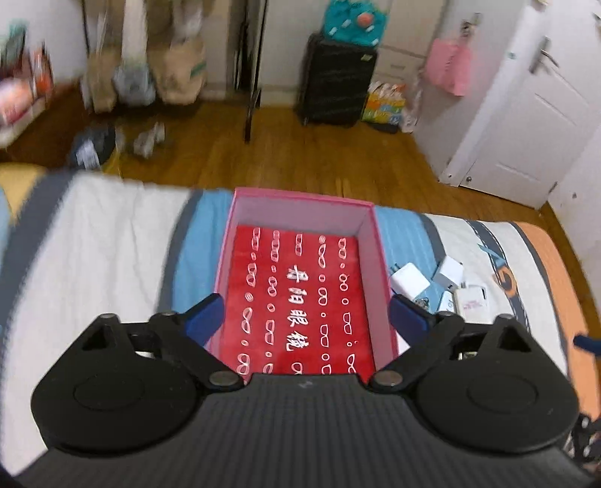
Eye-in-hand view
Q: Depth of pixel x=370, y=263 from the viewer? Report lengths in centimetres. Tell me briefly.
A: Pixel x=370, y=263 lies at roughly 39.4cm from the camera.
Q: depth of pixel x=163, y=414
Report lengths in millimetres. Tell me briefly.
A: The distance from the camera to pixel x=163, y=414 is 43mm.
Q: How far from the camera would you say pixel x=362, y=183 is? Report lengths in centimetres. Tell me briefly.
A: From where the picture was taken, pixel x=362, y=183 is about 132.0cm away.
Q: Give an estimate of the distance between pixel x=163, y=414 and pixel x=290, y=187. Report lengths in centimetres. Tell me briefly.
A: Measured point to point, pixel x=163, y=414 and pixel x=290, y=187 are 119.6cm apart.
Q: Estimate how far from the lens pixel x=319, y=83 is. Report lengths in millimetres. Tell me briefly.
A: Pixel x=319, y=83 has a depth from the camera of 1339mm.
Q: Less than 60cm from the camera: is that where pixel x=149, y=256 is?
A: Yes
